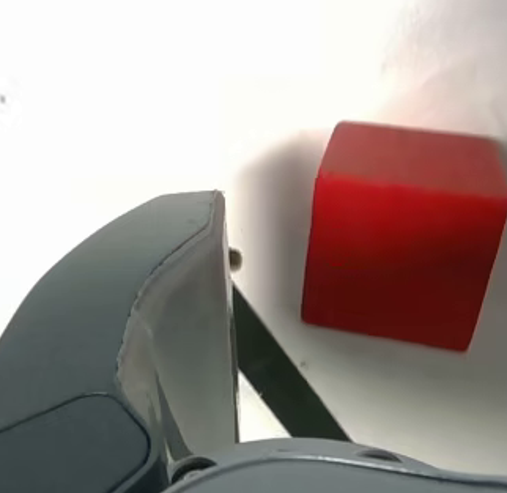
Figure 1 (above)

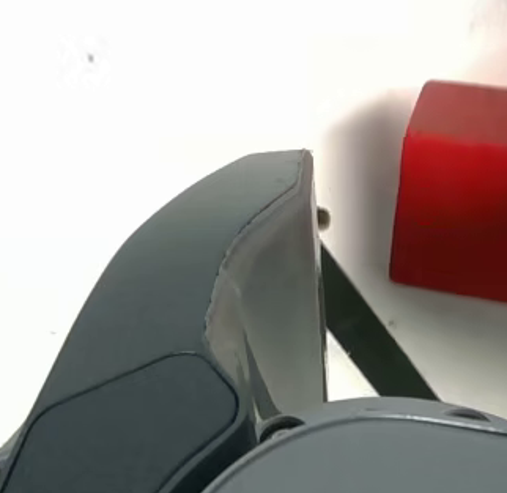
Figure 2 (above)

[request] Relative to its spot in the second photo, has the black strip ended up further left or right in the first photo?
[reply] Left.
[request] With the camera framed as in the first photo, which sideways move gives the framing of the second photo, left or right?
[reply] Left.
